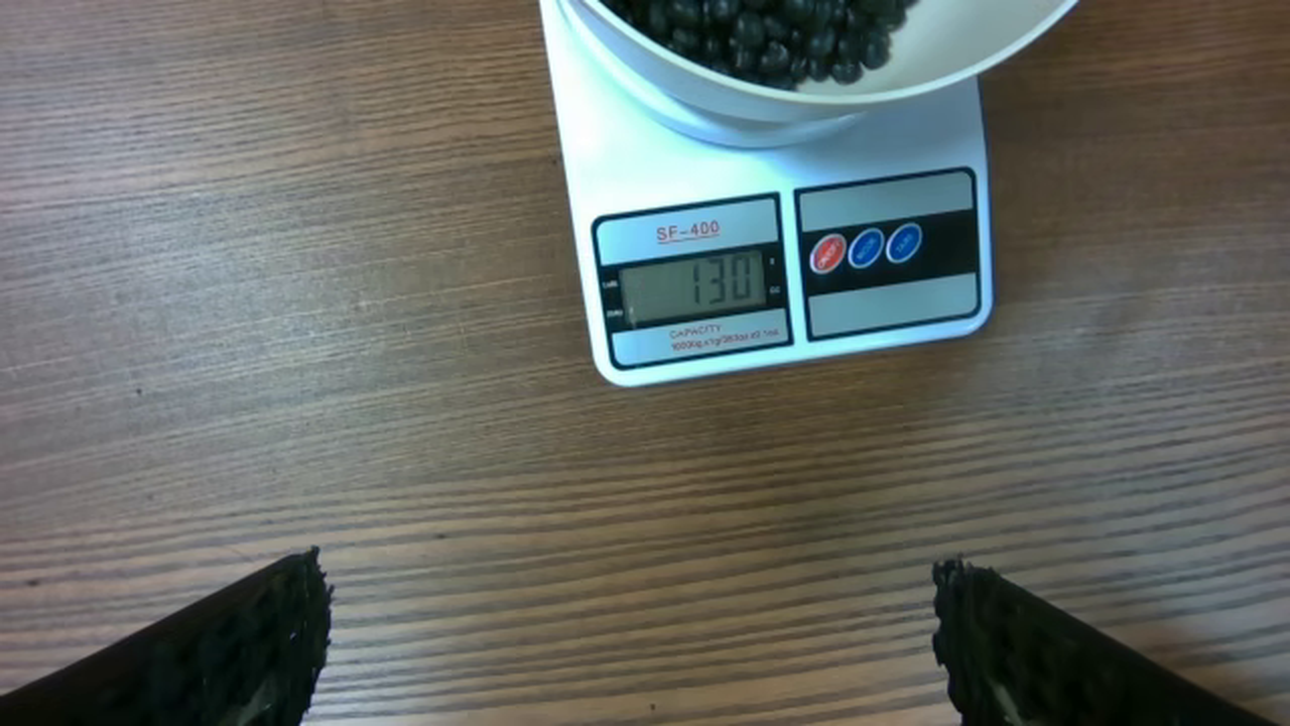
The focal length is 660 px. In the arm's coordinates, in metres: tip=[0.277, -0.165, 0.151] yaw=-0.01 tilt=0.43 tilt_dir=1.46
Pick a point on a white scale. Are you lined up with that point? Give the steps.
White scale: at (791, 253)
Going straight down, the gripper lands at: (624, 438)
Offset right in the image ≈ 0.059 m
Offset up in the image ≈ 0.071 m
Image right, in the arm's axes = (cos(yaw), sin(yaw)) = (cos(-0.01), sin(-0.01)) = (1.000, -0.010)
Image up, in the arm's axes = (-sin(yaw), cos(yaw)) = (0.010, 1.000)
Move = offset right × image right + offset up × image up = 0.059 × (1.000, -0.010) + 0.071 × (0.010, 1.000) = (0.060, 0.070) m
Target = tip + move = (0.277, -0.165) + (0.060, 0.070) = (0.337, -0.095) m
Length of the move = √(0.060² + 0.070²) = 0.092 m
Lined up (within 0.02 m)? 0.092 ≥ 0.02, so no
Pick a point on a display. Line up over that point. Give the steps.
Display: at (700, 285)
Going straight down, the gripper lands at: (624, 438)
Offset right in the image ≈ 0.026 m
Offset up in the image ≈ 0.058 m
Image right, in the arm's axes = (cos(yaw), sin(yaw)) = (cos(-0.01), sin(-0.01)) = (1.000, -0.010)
Image up, in the arm's axes = (-sin(yaw), cos(yaw)) = (0.010, 1.000)
Move = offset right × image right + offset up × image up = 0.026 × (1.000, -0.010) + 0.058 × (0.010, 1.000) = (0.027, 0.058) m
Target = tip + move = (0.277, -0.165) + (0.027, 0.058) = (0.304, -0.107) m
Length of the move = √(0.027² + 0.058²) = 0.064 m
Lined up before moving (within 0.02 m)? 0.064 ≥ 0.02, so no
